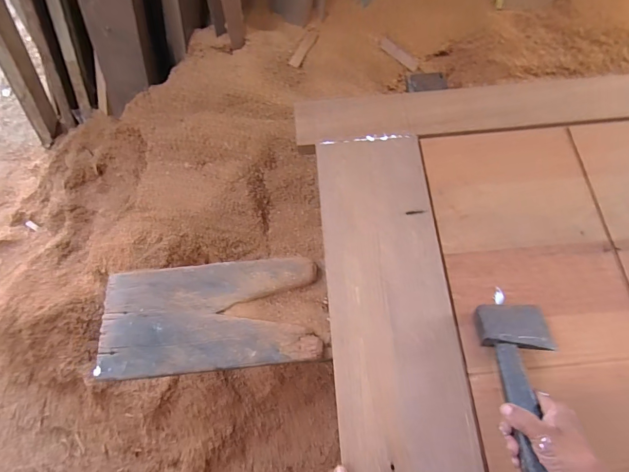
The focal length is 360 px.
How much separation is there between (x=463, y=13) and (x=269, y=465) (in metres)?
1.36

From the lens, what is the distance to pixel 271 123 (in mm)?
930

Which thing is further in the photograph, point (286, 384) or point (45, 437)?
point (45, 437)

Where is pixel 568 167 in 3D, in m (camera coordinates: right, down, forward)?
(0.478, -0.128, 0.653)

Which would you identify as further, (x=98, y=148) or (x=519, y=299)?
(x=98, y=148)

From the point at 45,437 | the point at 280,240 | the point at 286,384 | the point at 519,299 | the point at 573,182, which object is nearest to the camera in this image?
the point at 519,299

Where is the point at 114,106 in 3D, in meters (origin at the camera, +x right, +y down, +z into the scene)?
(-0.630, -0.409, 1.174)

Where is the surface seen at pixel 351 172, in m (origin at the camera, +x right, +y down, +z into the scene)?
(0.072, -0.120, 0.680)

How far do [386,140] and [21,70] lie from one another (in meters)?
1.37

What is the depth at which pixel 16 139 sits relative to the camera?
1693mm

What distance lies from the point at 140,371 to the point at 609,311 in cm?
77.8

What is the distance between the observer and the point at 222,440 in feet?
3.66

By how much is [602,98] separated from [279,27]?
0.78 m

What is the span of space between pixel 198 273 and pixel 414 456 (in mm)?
460

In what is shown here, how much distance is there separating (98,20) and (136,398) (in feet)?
3.48

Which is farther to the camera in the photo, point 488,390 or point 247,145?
point 247,145

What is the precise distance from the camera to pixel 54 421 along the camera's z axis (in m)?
1.25

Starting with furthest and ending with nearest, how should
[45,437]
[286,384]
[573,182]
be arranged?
1. [45,437]
2. [286,384]
3. [573,182]

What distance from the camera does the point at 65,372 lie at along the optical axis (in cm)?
120.7

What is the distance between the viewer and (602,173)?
0.64 m

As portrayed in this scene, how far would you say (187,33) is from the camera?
1009 mm

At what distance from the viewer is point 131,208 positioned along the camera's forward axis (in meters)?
1.16

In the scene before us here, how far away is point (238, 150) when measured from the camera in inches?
35.81
